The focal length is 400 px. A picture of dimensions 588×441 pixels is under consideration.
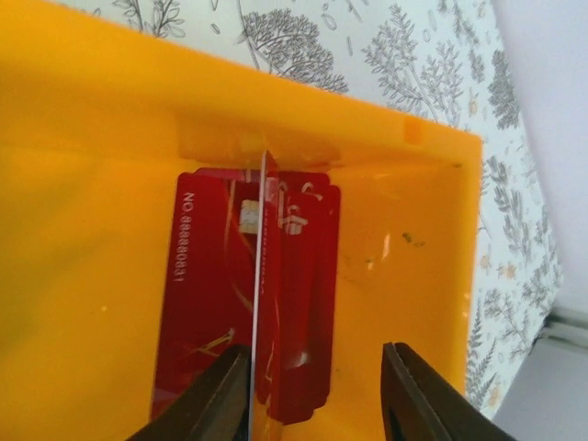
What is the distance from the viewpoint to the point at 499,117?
0.274 m

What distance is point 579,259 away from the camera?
34.1cm

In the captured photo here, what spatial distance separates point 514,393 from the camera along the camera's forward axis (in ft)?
1.198

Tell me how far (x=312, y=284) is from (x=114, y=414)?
7.9cm

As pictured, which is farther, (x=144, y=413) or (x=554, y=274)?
(x=554, y=274)

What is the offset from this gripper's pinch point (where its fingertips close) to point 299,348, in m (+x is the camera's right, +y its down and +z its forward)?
(-0.005, 0.013, 0.051)

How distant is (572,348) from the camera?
370mm

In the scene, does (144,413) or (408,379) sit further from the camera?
(144,413)

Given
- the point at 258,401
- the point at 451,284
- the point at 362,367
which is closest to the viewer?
the point at 258,401

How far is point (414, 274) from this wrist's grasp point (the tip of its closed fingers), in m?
0.050

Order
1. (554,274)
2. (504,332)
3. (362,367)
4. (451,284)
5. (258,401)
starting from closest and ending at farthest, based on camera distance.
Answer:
(258,401) → (451,284) → (362,367) → (504,332) → (554,274)

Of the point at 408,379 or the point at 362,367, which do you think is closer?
the point at 408,379

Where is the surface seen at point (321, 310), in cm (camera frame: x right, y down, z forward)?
(1.1, 3.4, 15.1)

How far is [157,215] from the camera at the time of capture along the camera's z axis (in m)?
0.138

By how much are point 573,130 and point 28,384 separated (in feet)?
1.136

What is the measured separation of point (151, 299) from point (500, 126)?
0.850 ft

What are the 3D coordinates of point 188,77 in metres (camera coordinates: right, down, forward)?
(-0.017, -0.023, 0.065)

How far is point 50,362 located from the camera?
12.1 centimetres

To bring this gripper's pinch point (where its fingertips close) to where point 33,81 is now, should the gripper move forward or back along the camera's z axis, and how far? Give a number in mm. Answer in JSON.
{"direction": "back", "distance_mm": 35}

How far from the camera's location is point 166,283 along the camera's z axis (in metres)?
0.125

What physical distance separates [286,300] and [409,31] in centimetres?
16.5

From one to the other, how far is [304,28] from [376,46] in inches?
1.80

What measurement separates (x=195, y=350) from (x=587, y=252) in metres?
0.357

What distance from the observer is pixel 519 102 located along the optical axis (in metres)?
0.294

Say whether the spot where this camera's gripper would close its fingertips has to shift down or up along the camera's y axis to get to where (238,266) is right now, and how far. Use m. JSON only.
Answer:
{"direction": "up", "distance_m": 0.020}

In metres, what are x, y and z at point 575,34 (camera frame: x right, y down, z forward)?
(0.181, -0.120, 0.243)

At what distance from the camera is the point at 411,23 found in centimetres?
21.4
